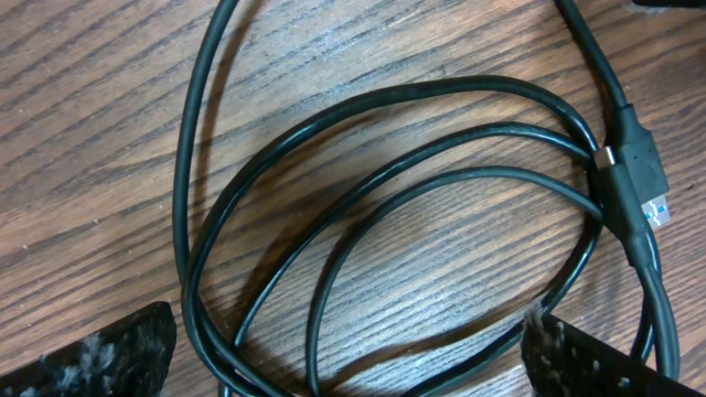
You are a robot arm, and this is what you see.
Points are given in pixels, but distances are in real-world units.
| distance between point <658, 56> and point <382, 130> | 107 millimetres. |
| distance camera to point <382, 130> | 125 millimetres. |
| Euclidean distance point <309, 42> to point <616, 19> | 110 millimetres. |
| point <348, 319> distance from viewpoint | 133 millimetres. |
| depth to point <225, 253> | 125 millimetres. |
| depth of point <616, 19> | 127 millimetres. |
